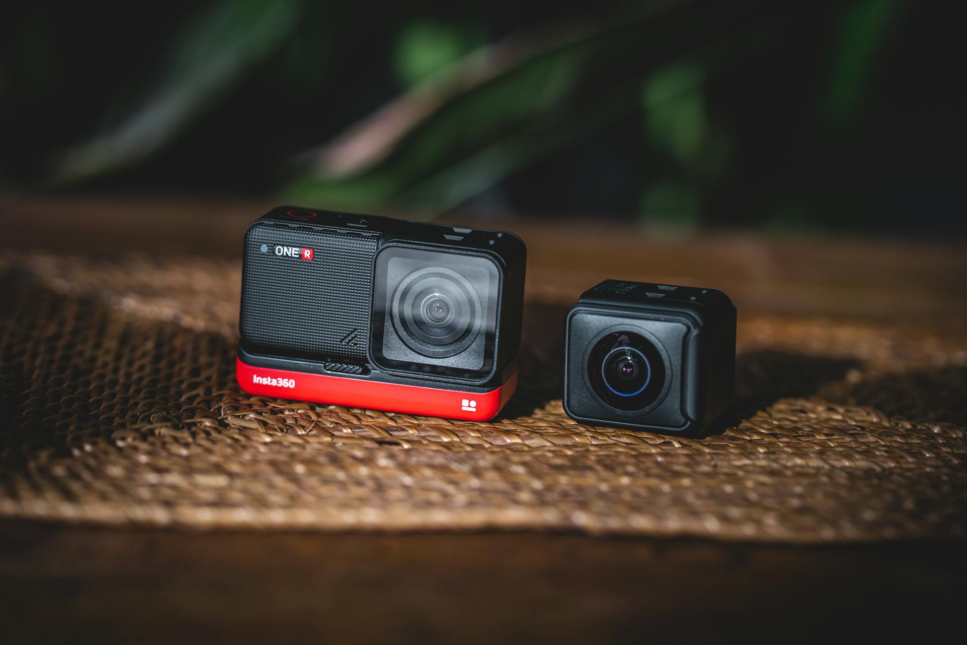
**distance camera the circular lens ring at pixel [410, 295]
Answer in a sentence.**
The distance from the camera to the circular lens ring at pixel [410, 295] is 33.9cm.

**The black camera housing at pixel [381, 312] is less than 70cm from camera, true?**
Yes

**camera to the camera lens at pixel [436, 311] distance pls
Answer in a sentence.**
In camera coordinates, the camera lens at pixel [436, 311] has a depth of 33.9cm.

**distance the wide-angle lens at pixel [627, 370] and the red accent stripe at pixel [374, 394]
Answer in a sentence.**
The estimated distance from the red accent stripe at pixel [374, 394] to the wide-angle lens at pixel [627, 370] is 6.6cm.

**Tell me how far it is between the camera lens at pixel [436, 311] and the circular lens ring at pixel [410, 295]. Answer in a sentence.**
The distance of the camera lens at pixel [436, 311] from the circular lens ring at pixel [410, 295] is about 0.8cm.

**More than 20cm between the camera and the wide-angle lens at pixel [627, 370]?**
Yes

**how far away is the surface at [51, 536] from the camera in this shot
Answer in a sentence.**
Along the camera's viewing axis, the surface at [51, 536] is 27.9cm out.

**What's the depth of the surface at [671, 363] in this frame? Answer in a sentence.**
The surface at [671, 363] lies at roughly 32.5cm from the camera.

